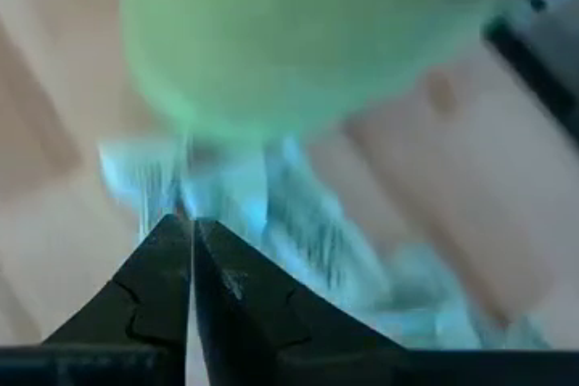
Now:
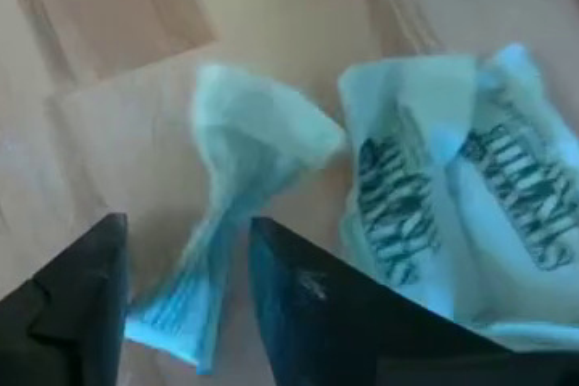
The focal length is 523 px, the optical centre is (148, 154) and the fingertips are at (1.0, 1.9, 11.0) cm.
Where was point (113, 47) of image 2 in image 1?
[10, 179]
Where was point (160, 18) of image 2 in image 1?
[45, 152]
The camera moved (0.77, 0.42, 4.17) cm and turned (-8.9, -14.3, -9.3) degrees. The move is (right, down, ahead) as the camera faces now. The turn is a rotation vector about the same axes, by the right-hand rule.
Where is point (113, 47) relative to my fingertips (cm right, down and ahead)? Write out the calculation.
Match in image 1: (10, 179)
Lens distortion: small
Without the rotation = (10, 179) rotated by (8.9, 14.3, 9.3) degrees = (147, 86)
Parallax in y = 86 − 47 = 39 px
Pixels from centre = 86 − 154 = -68 px
Depth = (focal length × move down − pixels from centre × move ahead) ÷ parallax = (523 × 0.42 − (-68) × 4.17) ÷ 39 = (219.66 − (-283.56)) ÷ 39 = 503.22 ÷ 39 = 12.9 cm
Right of the camera = (x − centre x) × depth ÷ focal length = (113 − 148) × 12.9 ÷ 523 = -0.9 cm
Down from the camera = (y − centre y) × depth ÷ focal length = (47 − 154) × 12.9 ÷ 523 = -2.6 cm
From the fingertips = (right, down, depth) − fingertips = (-0.9, -2.6, 12.9) − (1.0, 1.9, 11.0) = (-1.9, -4.5, 1.9) cm
Between the fingers? no
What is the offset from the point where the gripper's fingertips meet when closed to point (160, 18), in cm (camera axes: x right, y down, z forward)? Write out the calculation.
Match in image 1: (45, 152)
Lens distortion: small
Without the rotation = (45, 152) rotated by (8.9, 14.3, 9.3) degrees = (184, 65)
Parallax in y = 65 − 18 = 47 px
Pixels from centre = 65 − 154 = -89 px
Depth = (focal length × move down − pixels from centre × move ahead) ÷ parallax = (523 × 0.42 − (-89) × 4.17) ÷ 47 = (219.66 − (-371.13)) ÷ 47 = 590.79 ÷ 47 = 12.6 cm
Right of the camera = (x − centre x) × depth ÷ focal length = (160 − 148) × 12.6 ÷ 523 = 0.3 cm
Down from the camera = (y − centre y) × depth ÷ focal length = (18 − 154) × 12.6 ÷ 523 = -3.3 cm
From the fingertips = (right, down, depth) − fingertips = (0.3, -3.3, 12.6) − (1.0, 1.9, 11.0) = (-0.7, -5.2, 1.6) cm
Between the fingers? no
